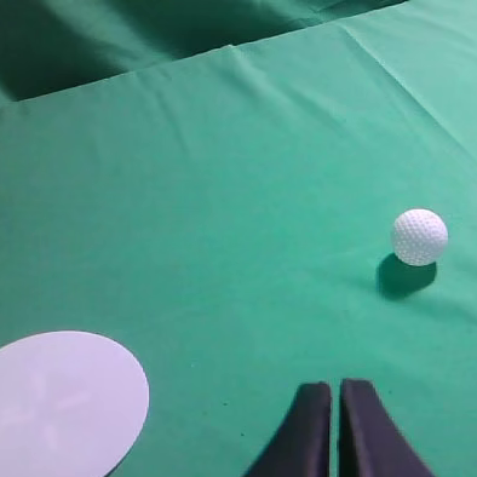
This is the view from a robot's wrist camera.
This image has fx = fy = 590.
Input: Can you estimate how wide the ball near x=419, y=235 actually is in cm?
Output: 3.7 cm
Input: From this vantage point, how far off is the ball near x=419, y=235 in cm?
Output: 40.2 cm
Input: Depth to the white round plate near x=42, y=418, please. Use cm.
Output: 35.6 cm
